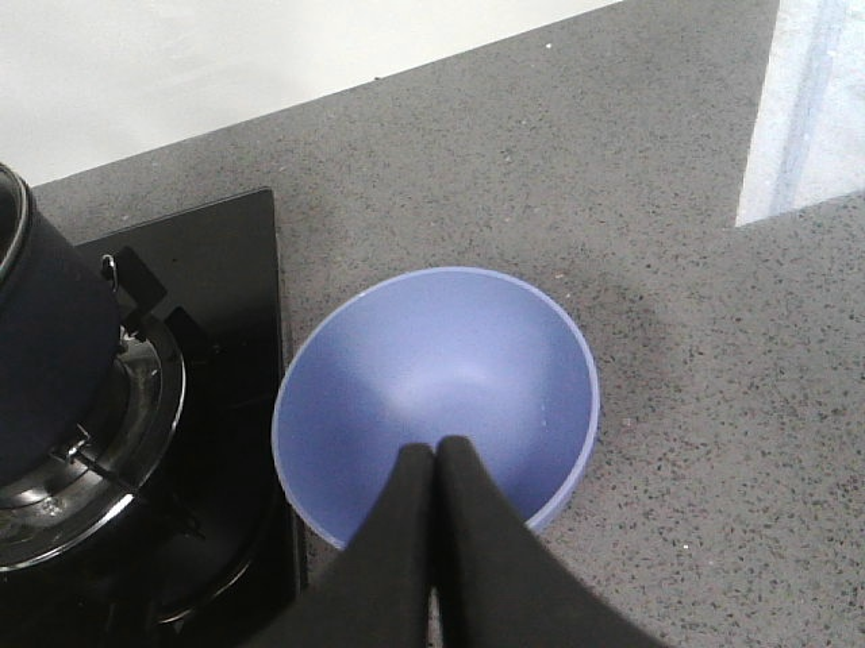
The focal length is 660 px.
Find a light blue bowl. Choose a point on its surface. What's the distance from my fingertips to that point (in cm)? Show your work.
Where the fingertips would meet: pixel (441, 489), depth ≈ 11.7 cm
Light blue bowl: pixel (442, 351), depth ≈ 37.2 cm
Ahead = object depth − fingertip depth = 37.2 − 11.7 = 25.5 cm
Right of the fingertips ≈ 0.2 cm
Down from the fingertips ≈ -0.8 cm
Distance = √(ahead² + right² + down²) = √(25.5² + 0.2² + (-0.8)²) = 25.5 cm
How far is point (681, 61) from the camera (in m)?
0.52
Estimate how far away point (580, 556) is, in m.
0.32
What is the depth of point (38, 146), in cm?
56.4
